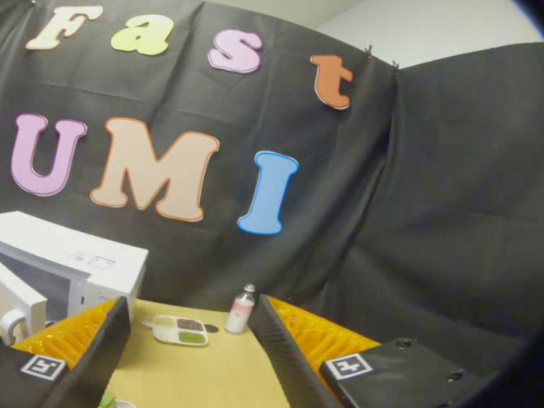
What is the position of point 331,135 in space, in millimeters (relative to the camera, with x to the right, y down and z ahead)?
(250, -302, 1012)

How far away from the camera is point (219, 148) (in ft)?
2.75

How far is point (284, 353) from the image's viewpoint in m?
0.10

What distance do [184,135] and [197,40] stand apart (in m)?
0.46

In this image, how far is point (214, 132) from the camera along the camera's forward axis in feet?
2.73

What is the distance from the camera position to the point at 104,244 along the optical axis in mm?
558

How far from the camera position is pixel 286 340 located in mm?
106

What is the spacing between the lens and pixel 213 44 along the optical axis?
0.82 metres

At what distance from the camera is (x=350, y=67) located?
1062 mm

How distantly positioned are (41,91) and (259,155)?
0.85m

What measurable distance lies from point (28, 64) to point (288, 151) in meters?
1.10

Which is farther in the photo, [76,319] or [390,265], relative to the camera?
[390,265]

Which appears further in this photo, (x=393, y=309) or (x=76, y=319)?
(x=393, y=309)

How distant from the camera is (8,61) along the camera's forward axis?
46.5cm

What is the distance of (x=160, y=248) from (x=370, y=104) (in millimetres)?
1092

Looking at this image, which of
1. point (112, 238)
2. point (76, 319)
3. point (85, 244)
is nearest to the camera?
point (76, 319)

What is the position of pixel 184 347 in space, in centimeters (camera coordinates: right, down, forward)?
(-20.5, 45.3, 59.4)

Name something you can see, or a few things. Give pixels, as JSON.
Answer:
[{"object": "table", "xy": [203, 389]}]
